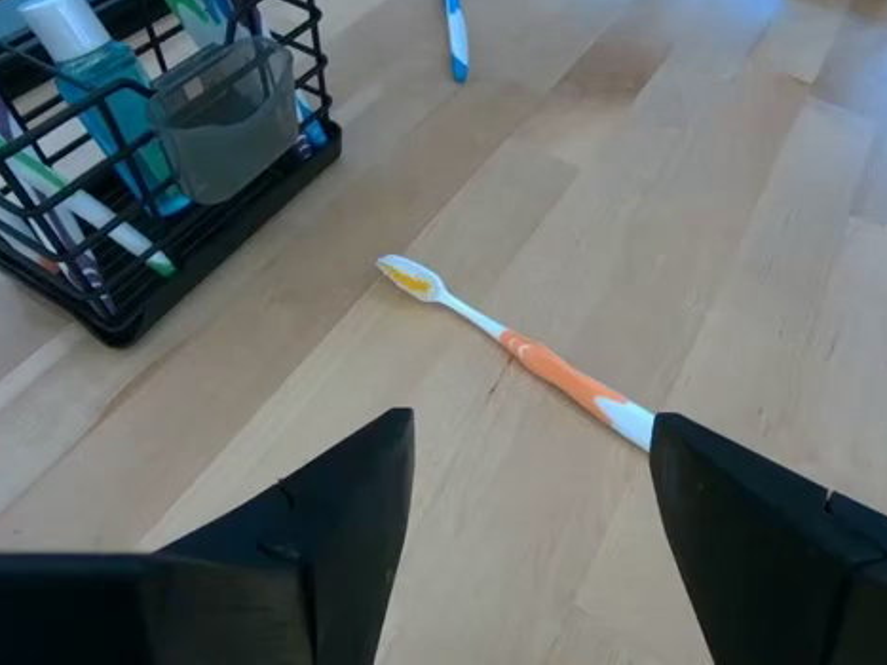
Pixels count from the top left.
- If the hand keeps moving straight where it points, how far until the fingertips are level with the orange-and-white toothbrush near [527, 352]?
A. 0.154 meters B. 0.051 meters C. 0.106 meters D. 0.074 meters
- A
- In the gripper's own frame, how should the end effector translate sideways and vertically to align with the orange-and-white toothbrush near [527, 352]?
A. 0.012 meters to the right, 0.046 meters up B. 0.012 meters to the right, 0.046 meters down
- B
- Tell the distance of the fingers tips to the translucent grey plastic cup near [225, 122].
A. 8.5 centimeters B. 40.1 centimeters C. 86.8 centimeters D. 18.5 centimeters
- D
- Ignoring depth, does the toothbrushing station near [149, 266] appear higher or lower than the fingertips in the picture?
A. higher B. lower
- A
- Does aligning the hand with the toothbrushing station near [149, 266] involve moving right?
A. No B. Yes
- A
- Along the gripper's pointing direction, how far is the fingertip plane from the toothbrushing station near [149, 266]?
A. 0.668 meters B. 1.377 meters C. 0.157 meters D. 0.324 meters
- C
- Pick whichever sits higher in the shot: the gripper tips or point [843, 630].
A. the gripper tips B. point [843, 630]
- A
